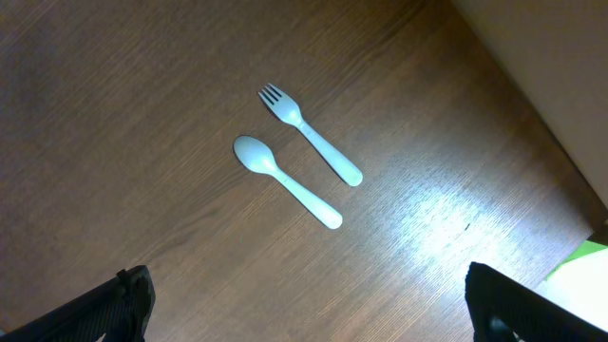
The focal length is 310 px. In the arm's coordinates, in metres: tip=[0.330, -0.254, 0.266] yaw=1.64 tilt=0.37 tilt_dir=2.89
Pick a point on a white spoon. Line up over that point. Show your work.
White spoon: pixel (254, 153)
Spot straight below the gripper: (273, 182)
Gap right in the image ≈ -0.024 m
Gap up in the image ≈ 0.034 m
Image right, in the arm's axes = (cos(yaw), sin(yaw)) = (cos(1.64), sin(1.64)) = (-0.069, 0.998)
Image up, in the arm's axes = (-sin(yaw), cos(yaw)) = (-0.998, -0.069)
Move = gap right * image right + gap up * image up = -0.024 * (-0.069, 0.998) + 0.034 * (-0.998, -0.069) = (-0.032, -0.026) m
Goal = tip + move = (0.330, -0.254) + (-0.032, -0.026) = (0.298, -0.280) m
Distance to move = sqrt((-0.032)^2 + (-0.026)^2) = 0.041 m
Lined up already (within 0.02 m)? 0.041 >= 0.02, so no
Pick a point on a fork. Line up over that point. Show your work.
Fork: pixel (277, 100)
Spot straight below the gripper: (273, 182)
Gap right in the image ≈ 0.004 m
Gap up in the image ≈ 0.095 m
Image right, in the arm's axes = (cos(yaw), sin(yaw)) = (cos(1.64), sin(1.64)) = (-0.069, 0.998)
Image up, in the arm's axes = (-sin(yaw), cos(yaw)) = (-0.998, -0.069)
Move = gap right * image right + gap up * image up = 0.004 * (-0.069, 0.998) + 0.095 * (-0.998, -0.069) = (-0.095, -0.003) m
Goal = tip + move = (0.330, -0.254) + (-0.095, -0.003) = (0.235, -0.257) m
Distance to move = sqrt((-0.095)^2 + (-0.003)^2) = 0.095 m
Lined up already (within 0.02 m)? 0.095 >= 0.02, so no
